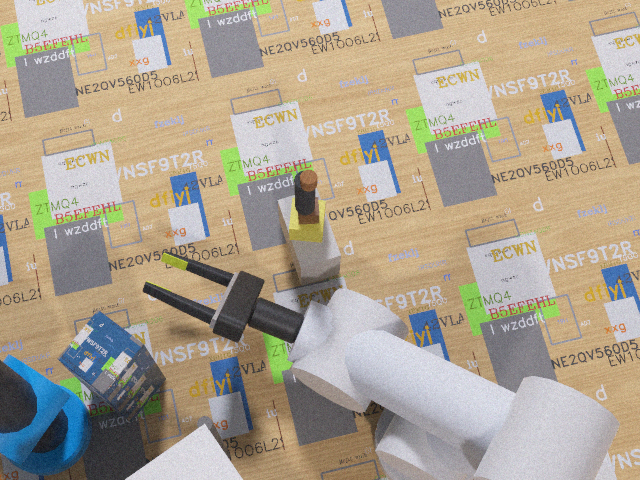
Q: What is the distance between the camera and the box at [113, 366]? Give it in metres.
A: 1.21
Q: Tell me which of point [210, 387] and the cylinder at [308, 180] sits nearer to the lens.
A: cylinder at [308, 180]
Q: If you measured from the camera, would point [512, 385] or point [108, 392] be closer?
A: point [108, 392]
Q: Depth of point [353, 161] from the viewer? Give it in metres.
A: 1.51
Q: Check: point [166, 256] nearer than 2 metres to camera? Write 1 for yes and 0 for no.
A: 1
